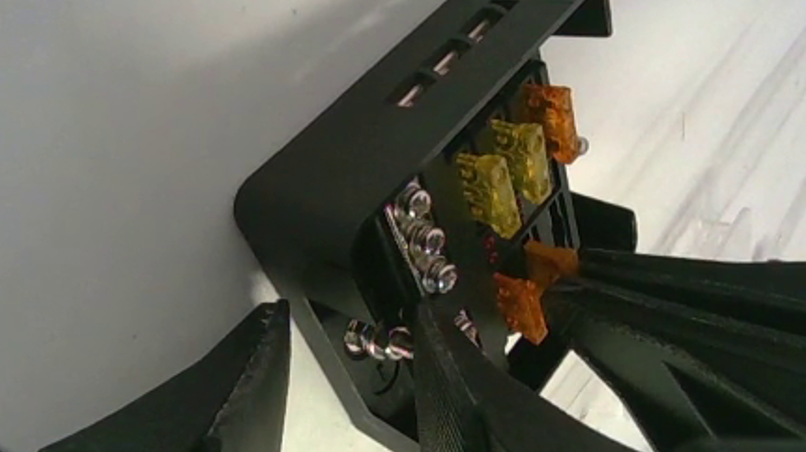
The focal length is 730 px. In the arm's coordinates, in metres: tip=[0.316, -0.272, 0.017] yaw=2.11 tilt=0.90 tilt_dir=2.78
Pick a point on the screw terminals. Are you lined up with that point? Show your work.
Screw terminals: at (421, 241)
Going straight down, the gripper lands at: (319, 309)
Gap right in the image ≈ 0.014 m
Gap up in the image ≈ 0.015 m
Image right, in the arm's axes = (cos(yaw), sin(yaw)) = (cos(2.11), sin(2.11)) = (-0.513, 0.858)
Image up, in the arm's axes = (-sin(yaw), cos(yaw)) = (-0.858, -0.513)
Move = gap right × image right + gap up × image up = 0.014 × (-0.513, 0.858) + 0.015 × (-0.858, -0.513) = (-0.020, 0.004) m
Target = tip + move = (0.316, -0.272) + (-0.020, 0.004) = (0.296, -0.268) m
Length of the move = √((-0.020)² + 0.004²) = 0.02040 m
Lined up (within 0.02 m)? 0.02040 ≥ 0.02, so no
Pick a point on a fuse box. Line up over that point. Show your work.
Fuse box: at (350, 144)
Going straight down, the gripper lands at: (319, 309)
Gap right in the image ≈ 0.005 m
Gap up in the image ≈ 0.034 m
Image right, in the arm's axes = (cos(yaw), sin(yaw)) = (cos(2.11), sin(2.11)) = (-0.513, 0.858)
Image up, in the arm's axes = (-sin(yaw), cos(yaw)) = (-0.858, -0.513)
Move = gap right × image right + gap up × image up = 0.005 × (-0.513, 0.858) + 0.034 × (-0.858, -0.513) = (-0.032, -0.013) m
Target = tip + move = (0.316, -0.272) + (-0.032, -0.013) = (0.284, -0.285) m
Length of the move = √((-0.032)² + (-0.013)²) = 0.035 m
Lined up already (within 0.02 m)? 0.035 ≥ 0.02, so no
